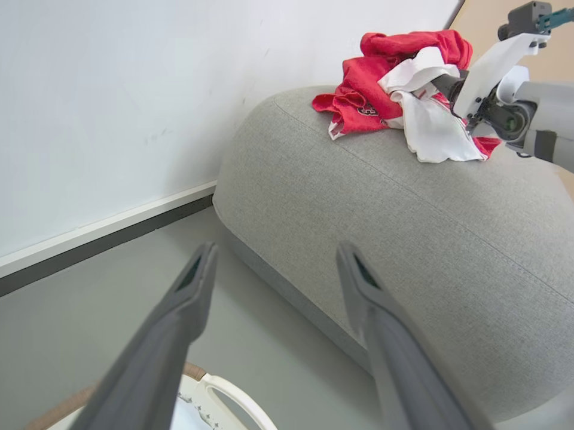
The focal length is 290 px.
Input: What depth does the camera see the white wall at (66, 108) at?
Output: Roughly 329 millimeters
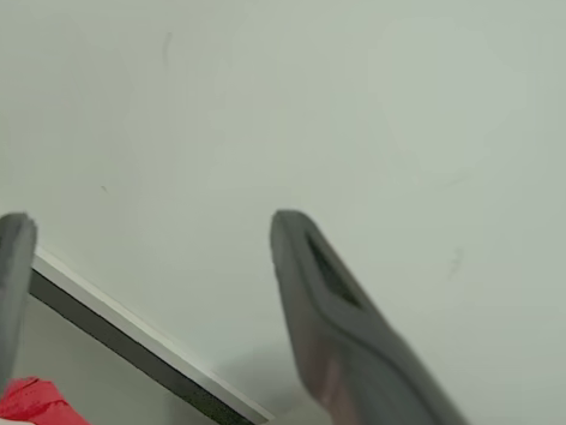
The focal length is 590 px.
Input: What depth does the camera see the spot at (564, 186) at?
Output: Roughly 714 millimeters
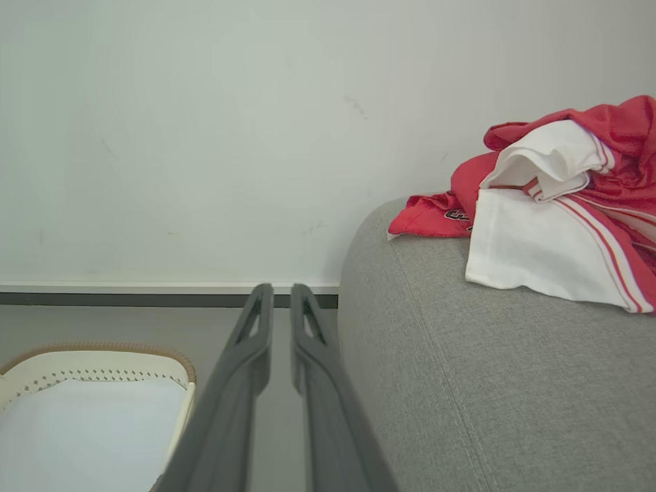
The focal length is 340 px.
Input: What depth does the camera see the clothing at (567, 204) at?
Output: Roughly 319 millimeters
